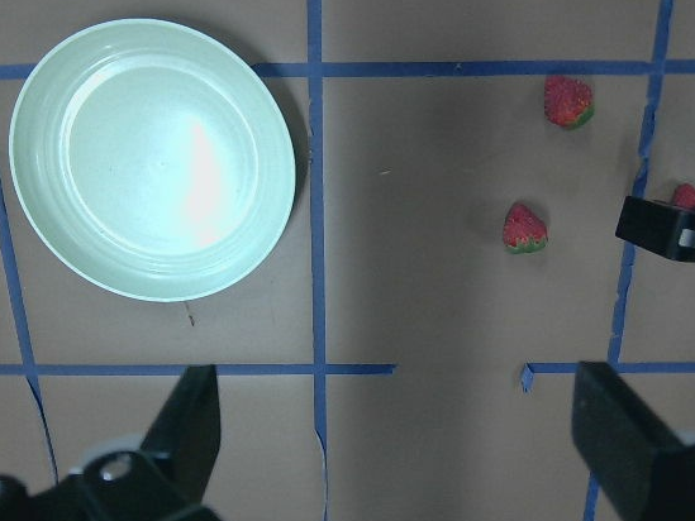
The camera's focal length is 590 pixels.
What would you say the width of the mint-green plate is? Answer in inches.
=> 7.7
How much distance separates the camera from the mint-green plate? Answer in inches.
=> 16.7
